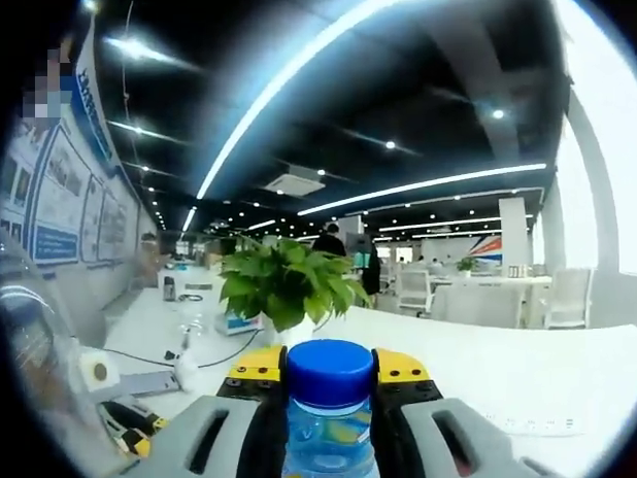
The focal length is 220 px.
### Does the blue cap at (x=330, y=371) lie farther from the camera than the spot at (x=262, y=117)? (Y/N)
N

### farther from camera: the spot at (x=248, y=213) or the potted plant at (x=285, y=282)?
Farther: the spot at (x=248, y=213)

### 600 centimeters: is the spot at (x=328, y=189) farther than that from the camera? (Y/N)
N

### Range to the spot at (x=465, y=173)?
Approximately 304 centimeters.

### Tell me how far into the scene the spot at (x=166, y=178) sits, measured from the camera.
I'd say 384 centimeters.

